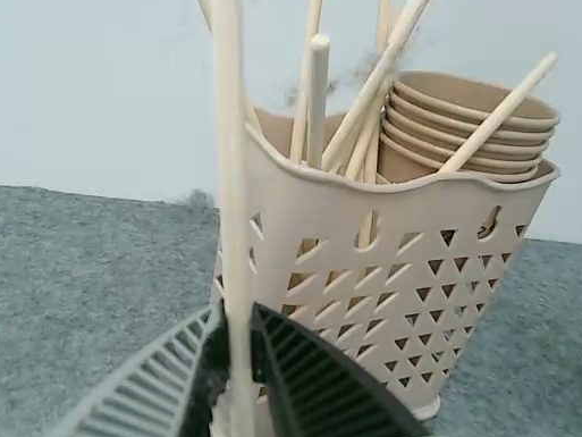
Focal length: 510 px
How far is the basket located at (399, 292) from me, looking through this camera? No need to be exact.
~24 cm
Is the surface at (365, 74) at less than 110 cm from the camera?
yes
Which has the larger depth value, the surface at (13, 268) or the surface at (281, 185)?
the surface at (13, 268)
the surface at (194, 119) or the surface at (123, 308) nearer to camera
the surface at (123, 308)
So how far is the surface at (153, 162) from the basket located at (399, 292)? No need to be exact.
~29 cm
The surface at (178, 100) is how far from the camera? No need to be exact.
~44 cm
